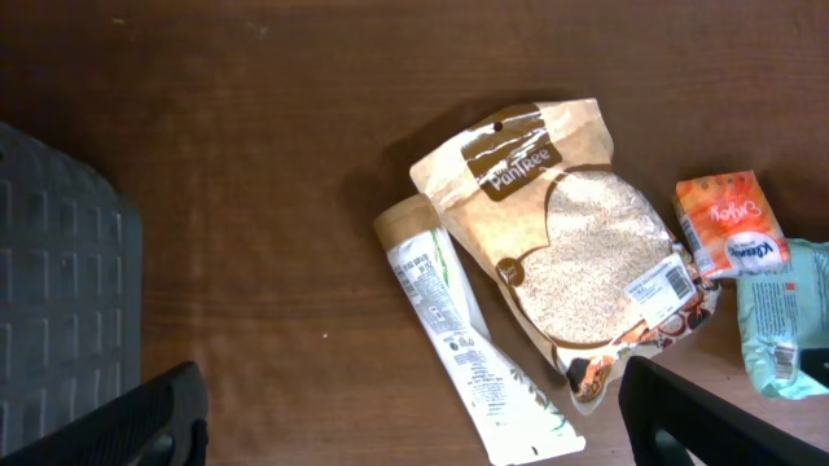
**If the photo is flipped horizontally, on which side of the white tube would the snack pouch at (781, 297) appear: left or right?**
left

**Wiping the photo from its left edge toward its right edge, which gets reached sooner, the brown rice pouch at (560, 228) or the lid?**
the lid

**If the brown rice pouch at (560, 228) were slid sideways to the farther side edge of the photo, which edge would it reach, left or right?**
left

**If the robot's rightward approach in the camera view was meant to end in line with the white tube, which error did it make, overshot or stopped short?**
stopped short

